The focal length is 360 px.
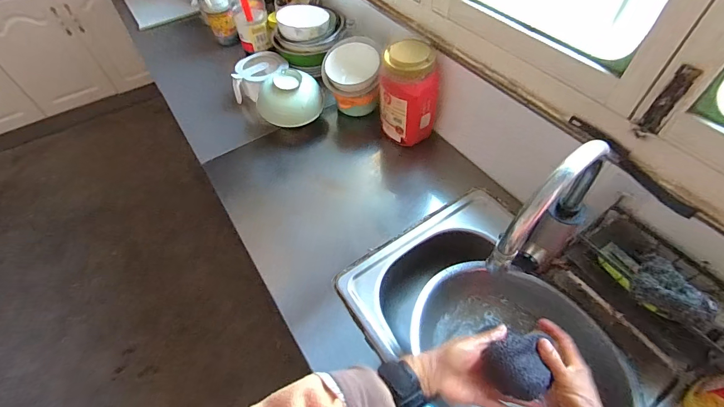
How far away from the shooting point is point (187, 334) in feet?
4.43

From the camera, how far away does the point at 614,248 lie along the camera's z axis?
0.58 m

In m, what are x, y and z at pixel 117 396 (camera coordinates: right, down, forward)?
(-0.861, 0.682, 1.261)

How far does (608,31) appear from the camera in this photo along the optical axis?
22.09 inches

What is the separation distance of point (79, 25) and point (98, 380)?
1.72 meters

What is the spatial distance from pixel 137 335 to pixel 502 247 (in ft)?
4.80

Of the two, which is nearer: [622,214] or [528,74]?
[622,214]

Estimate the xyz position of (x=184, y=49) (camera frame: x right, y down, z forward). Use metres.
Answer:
(-0.696, -0.602, 1.398)

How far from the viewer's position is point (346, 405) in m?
0.37

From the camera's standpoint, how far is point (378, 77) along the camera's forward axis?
2.835 feet

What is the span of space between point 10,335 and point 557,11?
6.879 feet

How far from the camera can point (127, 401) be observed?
125.6 cm

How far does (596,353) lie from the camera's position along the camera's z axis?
624 millimetres

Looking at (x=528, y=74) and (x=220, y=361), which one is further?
(x=220, y=361)

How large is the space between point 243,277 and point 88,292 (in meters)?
0.72

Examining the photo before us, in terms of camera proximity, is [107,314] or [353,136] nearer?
[353,136]

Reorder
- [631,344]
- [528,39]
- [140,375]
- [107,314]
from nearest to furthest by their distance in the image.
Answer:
[631,344], [528,39], [140,375], [107,314]

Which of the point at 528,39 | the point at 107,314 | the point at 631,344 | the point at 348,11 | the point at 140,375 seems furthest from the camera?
the point at 107,314

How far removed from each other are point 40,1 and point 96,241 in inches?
47.00

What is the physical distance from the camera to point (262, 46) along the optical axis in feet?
3.82

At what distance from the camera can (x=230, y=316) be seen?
141.8 cm

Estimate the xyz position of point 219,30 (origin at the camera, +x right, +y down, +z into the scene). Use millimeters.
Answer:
(-479, -584, 1203)

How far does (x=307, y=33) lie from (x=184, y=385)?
1.29 metres
